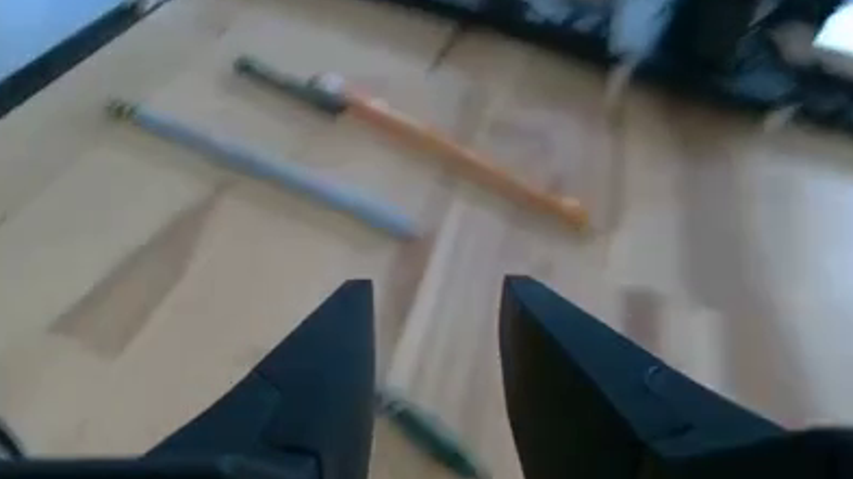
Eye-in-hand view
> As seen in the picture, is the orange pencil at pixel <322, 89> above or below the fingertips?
above
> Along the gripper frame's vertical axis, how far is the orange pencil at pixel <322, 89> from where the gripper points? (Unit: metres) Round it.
0.04 metres down
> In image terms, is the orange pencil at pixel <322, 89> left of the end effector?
yes
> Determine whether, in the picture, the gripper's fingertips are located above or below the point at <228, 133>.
below
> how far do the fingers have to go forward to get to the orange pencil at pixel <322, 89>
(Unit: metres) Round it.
~0.31 metres
